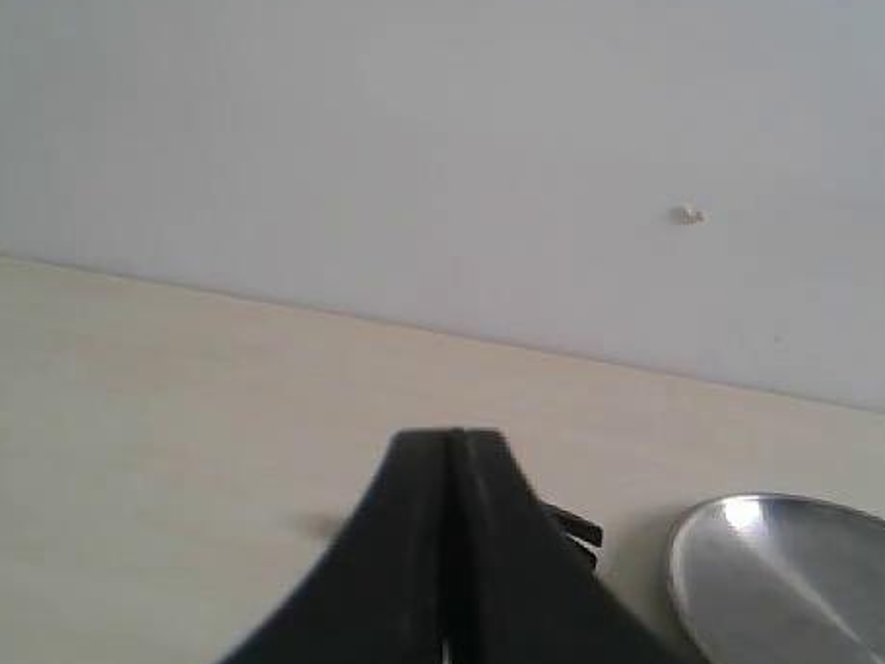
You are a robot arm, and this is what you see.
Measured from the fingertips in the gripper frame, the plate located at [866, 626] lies 20.7 centimetres right, 27.3 centimetres down and 28.1 centimetres forward.
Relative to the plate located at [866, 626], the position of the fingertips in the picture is higher.
